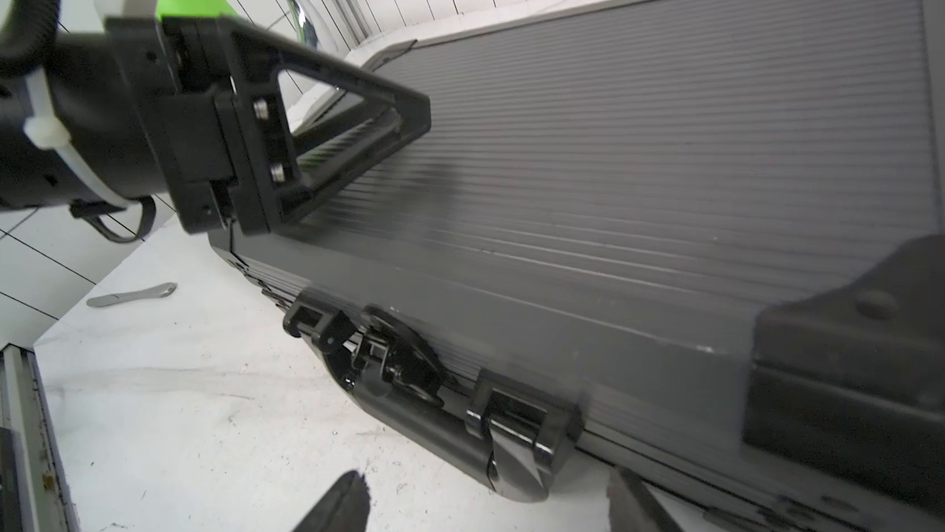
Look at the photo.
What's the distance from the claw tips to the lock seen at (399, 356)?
64 millimeters
